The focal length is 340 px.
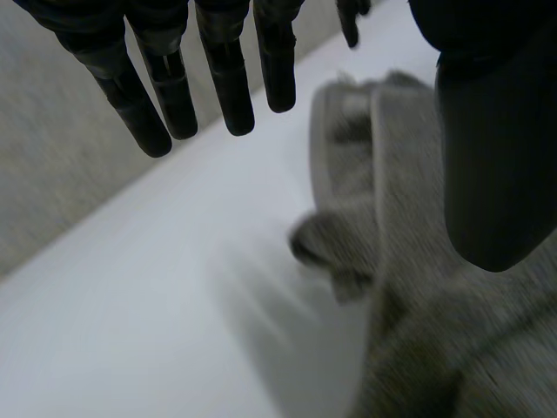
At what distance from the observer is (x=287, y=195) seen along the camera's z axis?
44.0cm

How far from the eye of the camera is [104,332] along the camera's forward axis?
0.39 m

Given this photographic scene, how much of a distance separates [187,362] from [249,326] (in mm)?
65

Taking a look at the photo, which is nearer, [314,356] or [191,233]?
[314,356]

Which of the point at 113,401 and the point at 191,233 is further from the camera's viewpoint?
the point at 191,233

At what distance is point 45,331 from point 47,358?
5.6cm

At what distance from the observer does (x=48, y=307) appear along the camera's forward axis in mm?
476

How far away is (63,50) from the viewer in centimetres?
57.4

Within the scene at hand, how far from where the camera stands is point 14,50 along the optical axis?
0.55 metres

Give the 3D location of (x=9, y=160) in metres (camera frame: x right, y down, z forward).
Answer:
(-0.468, -0.089, 0.587)

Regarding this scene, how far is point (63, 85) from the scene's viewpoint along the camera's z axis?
0.59 m

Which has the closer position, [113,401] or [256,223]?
[113,401]

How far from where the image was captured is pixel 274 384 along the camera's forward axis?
10.67 inches

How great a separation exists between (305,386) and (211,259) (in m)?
0.19

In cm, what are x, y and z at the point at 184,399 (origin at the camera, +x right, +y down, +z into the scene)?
(-8.1, 16.0, 28.9)

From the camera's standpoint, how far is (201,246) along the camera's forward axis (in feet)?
1.42

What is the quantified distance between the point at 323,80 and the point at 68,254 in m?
0.56

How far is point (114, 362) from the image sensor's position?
0.35m

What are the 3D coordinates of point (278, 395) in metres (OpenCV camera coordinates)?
(-0.001, 0.143, 0.263)

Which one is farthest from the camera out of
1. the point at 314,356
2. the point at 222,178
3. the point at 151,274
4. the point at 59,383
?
the point at 222,178

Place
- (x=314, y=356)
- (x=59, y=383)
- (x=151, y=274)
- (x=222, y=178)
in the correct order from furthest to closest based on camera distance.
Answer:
1. (x=222, y=178)
2. (x=151, y=274)
3. (x=59, y=383)
4. (x=314, y=356)

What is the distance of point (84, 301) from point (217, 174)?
0.862ft

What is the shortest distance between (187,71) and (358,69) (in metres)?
0.33
